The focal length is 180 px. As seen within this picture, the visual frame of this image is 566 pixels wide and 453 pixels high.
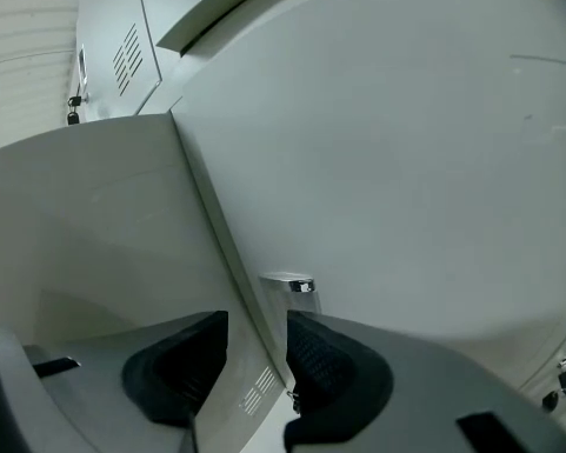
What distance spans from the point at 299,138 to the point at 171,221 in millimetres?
108

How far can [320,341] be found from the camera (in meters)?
0.07

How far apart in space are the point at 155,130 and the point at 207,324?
0.14 meters

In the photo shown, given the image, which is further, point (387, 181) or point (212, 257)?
point (212, 257)

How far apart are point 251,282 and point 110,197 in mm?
129

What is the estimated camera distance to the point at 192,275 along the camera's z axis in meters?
0.13

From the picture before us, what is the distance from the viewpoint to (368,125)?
0.229 ft

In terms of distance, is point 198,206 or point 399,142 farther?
point 198,206

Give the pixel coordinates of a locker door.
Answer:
(81, 221)

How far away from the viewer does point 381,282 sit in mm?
96

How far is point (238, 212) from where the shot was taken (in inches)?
4.77

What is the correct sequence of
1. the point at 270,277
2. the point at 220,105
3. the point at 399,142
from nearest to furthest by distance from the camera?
the point at 399,142 → the point at 220,105 → the point at 270,277

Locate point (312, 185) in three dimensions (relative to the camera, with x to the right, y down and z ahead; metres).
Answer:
(0.016, -0.022, 0.093)

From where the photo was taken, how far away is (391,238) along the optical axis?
0.09m

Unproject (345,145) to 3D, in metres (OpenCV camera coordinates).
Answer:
(0.030, -0.037, 0.078)

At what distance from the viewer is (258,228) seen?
120 mm

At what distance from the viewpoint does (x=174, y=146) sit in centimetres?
11.9

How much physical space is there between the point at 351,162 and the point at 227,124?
75mm
